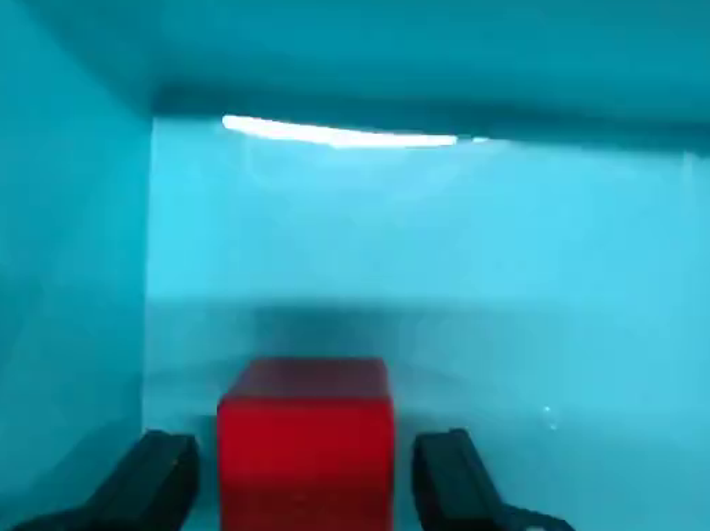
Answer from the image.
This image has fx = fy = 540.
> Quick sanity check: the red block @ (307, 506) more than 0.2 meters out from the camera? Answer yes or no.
no
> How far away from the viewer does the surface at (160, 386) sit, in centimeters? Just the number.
19.5
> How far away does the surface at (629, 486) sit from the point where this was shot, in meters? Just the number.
0.199
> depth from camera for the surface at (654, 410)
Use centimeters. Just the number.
19.6
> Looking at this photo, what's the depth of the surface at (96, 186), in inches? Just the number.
6.2
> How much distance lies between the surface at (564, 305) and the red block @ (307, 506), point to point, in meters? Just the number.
0.113
